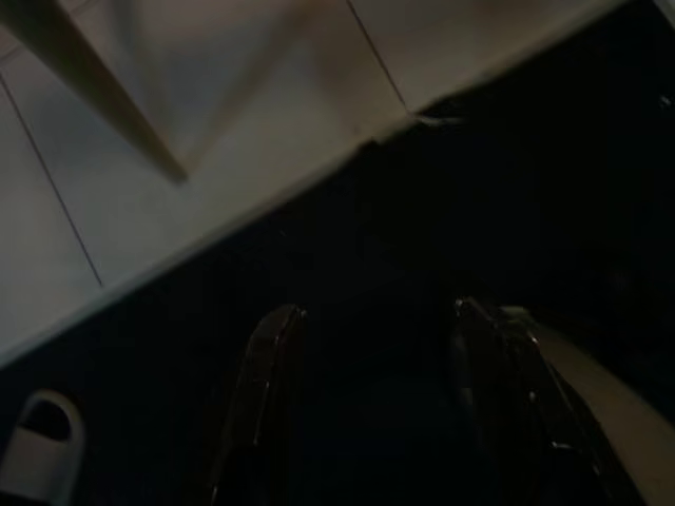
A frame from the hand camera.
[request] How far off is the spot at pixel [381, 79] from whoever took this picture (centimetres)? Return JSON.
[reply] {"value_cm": 62.8}
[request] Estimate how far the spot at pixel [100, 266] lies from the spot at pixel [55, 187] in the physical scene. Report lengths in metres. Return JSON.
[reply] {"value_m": 0.149}
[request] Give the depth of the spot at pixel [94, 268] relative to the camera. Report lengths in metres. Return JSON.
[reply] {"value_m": 0.668}
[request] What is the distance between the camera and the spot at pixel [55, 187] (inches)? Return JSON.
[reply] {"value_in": 26.7}
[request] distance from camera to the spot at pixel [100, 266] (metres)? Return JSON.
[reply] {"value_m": 0.666}
